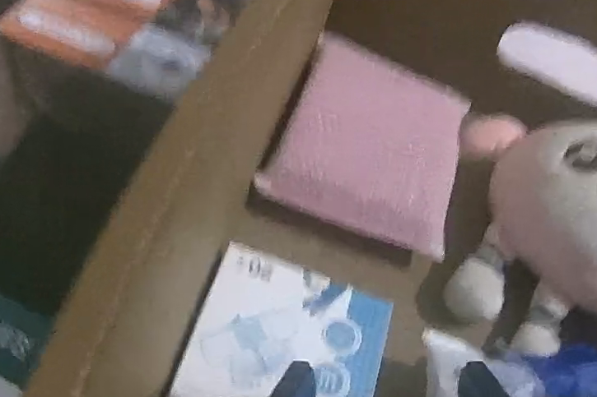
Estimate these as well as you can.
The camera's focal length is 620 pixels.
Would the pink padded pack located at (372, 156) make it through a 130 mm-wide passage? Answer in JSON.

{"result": true}

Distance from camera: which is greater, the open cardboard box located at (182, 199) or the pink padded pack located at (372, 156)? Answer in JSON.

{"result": "pink padded pack"}

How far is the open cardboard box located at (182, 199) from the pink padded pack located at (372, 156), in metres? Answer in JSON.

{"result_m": 0.138}

